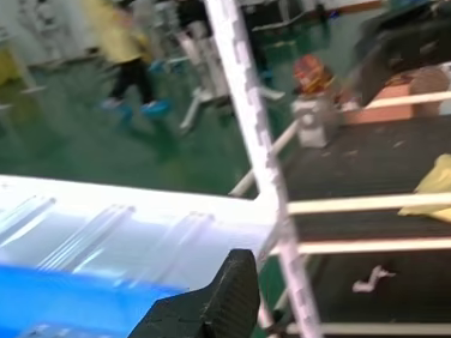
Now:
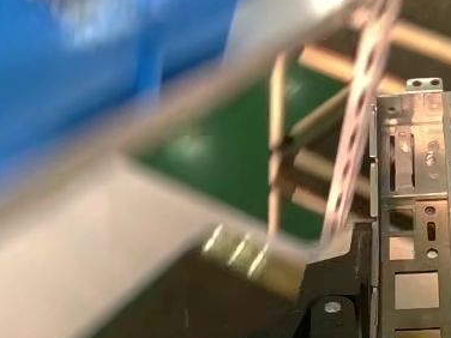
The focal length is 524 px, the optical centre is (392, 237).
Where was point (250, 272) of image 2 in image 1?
out of view
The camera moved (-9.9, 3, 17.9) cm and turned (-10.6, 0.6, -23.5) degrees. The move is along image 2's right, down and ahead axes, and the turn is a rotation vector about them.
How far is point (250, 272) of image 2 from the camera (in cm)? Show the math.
In image 1: out of view, so can't triangulate
Estimated depth: about 61.0 cm
